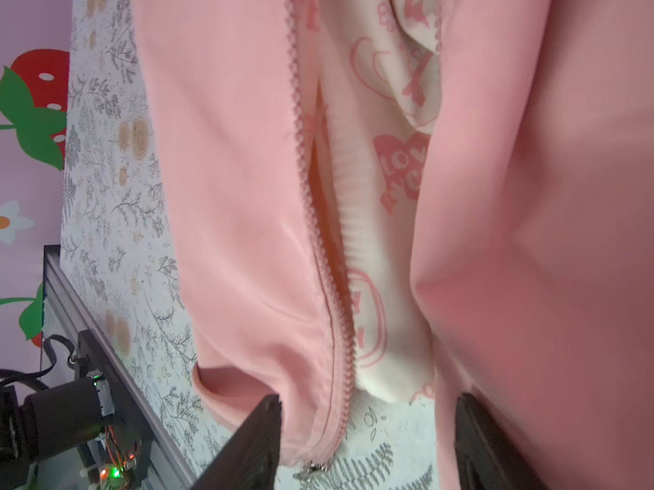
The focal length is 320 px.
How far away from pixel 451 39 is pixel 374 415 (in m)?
0.154

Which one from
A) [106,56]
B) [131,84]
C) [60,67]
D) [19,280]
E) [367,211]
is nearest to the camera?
[367,211]

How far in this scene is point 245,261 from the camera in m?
0.144

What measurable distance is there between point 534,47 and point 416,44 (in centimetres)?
4.1

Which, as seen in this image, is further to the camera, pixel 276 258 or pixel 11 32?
pixel 11 32

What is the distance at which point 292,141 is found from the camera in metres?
0.108

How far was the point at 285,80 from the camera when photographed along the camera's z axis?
10.2 cm

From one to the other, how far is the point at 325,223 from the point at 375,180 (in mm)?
23

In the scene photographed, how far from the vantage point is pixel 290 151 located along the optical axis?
0.109 metres

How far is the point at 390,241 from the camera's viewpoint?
4.38 inches

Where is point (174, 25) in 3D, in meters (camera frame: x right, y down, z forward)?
(-0.060, -0.083, 0.134)

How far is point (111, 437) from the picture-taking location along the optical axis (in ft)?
1.245

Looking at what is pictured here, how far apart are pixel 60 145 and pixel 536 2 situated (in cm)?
66.8

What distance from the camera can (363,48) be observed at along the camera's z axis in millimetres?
102

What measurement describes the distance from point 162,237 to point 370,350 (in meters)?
0.254

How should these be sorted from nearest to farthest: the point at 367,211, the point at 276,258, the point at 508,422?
the point at 508,422 → the point at 367,211 → the point at 276,258

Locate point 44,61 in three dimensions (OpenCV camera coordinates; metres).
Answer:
(-0.396, -0.246, 0.501)

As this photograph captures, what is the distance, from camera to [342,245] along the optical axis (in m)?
0.116

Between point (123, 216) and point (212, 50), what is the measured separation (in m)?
0.304

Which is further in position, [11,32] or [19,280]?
[19,280]

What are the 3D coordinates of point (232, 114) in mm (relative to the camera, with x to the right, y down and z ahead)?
(-34, -46, 123)

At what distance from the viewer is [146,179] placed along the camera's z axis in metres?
0.327

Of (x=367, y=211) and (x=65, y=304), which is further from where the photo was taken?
(x=65, y=304)
